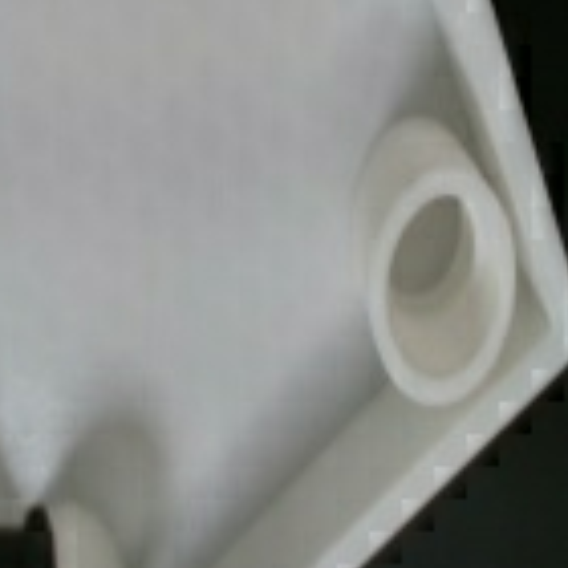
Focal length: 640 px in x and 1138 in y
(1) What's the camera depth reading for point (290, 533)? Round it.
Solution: 17 centimeters
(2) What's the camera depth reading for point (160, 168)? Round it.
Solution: 16 centimeters
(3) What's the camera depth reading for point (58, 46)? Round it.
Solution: 16 centimeters
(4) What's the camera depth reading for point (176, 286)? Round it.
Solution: 17 centimeters
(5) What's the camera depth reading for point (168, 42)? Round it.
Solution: 16 centimeters
